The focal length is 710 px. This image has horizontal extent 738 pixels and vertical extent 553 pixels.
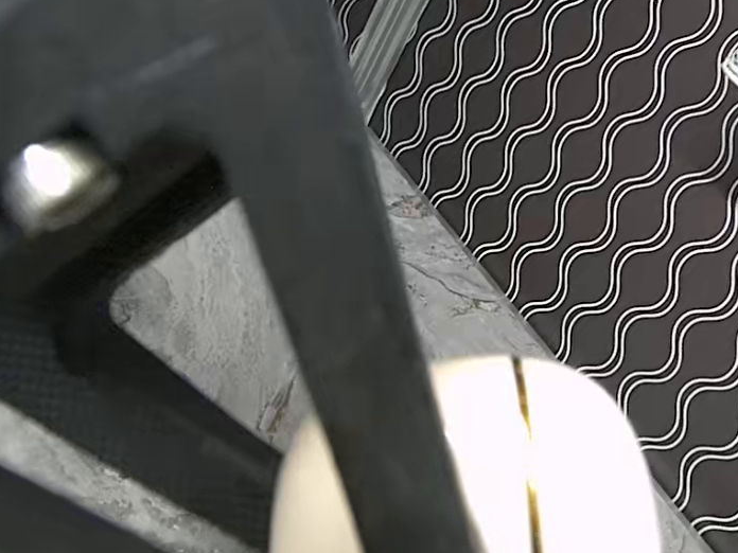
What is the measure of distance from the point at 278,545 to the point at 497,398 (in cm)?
2.8

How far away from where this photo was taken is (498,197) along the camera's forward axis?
2.478 ft

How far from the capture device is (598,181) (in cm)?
66.9

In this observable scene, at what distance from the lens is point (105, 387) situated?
0.104 meters

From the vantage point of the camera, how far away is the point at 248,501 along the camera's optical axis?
0.106m

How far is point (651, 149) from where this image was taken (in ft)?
2.054

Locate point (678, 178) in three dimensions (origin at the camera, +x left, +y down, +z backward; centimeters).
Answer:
(-28.3, -8.4, -61.1)

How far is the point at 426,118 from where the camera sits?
2.676 ft

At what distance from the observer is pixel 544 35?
2.279ft

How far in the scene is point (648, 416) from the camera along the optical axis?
0.655 meters

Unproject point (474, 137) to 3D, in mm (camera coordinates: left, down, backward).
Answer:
(-119, -147, -772)

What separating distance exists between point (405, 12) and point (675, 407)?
49.6 centimetres

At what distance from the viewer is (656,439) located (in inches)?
25.62

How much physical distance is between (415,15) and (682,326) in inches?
17.41

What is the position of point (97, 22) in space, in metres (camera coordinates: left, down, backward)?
(0.016, -0.014, -0.044)
